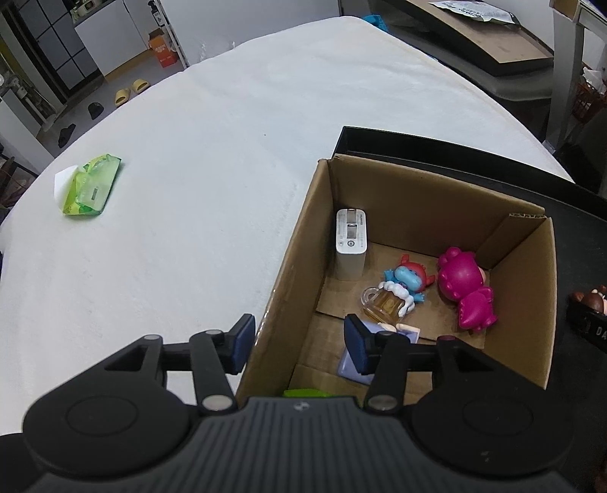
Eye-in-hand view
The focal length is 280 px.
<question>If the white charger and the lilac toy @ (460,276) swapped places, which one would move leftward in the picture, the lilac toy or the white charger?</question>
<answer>The lilac toy.</answer>
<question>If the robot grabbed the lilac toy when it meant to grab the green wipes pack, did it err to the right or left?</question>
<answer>Right.</answer>
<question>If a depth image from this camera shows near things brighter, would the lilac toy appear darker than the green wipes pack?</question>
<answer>No.</answer>
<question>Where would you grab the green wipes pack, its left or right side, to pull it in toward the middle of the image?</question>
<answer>Right.</answer>
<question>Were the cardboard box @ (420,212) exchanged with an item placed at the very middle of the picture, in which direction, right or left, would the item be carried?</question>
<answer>Right.</answer>
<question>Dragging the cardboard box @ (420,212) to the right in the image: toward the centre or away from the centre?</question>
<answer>Away from the centre.</answer>
